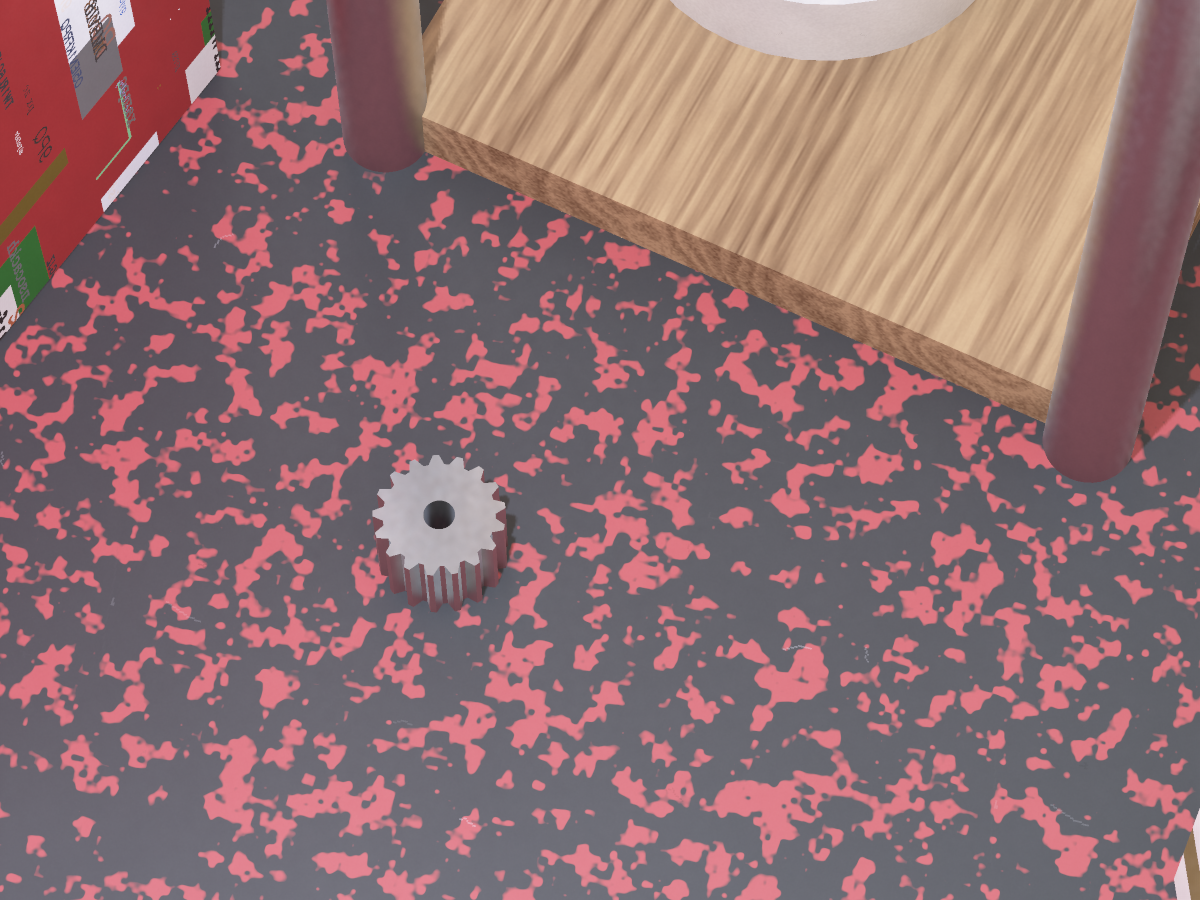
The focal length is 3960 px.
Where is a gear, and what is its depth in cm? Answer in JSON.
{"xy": [440, 533], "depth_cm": 86.3}
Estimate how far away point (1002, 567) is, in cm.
88.1
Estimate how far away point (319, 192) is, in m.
0.924
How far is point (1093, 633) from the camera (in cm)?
87.3
